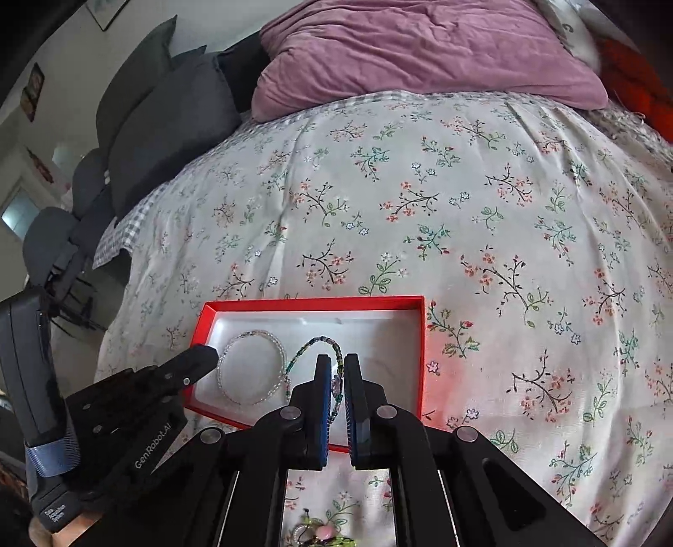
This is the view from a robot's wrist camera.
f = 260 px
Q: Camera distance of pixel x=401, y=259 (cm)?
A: Roughly 22.1 centimeters from the viewpoint.
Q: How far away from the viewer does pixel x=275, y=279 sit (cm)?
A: Pixel x=275, y=279 sits about 26.0 centimeters away.
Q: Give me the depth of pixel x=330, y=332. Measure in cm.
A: Close to 17.6 centimeters.
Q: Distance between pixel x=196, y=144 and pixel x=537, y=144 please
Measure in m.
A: ~0.790 meters
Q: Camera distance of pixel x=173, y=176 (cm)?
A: Maybe 65.5 centimeters.
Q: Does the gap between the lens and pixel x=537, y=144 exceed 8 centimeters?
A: yes
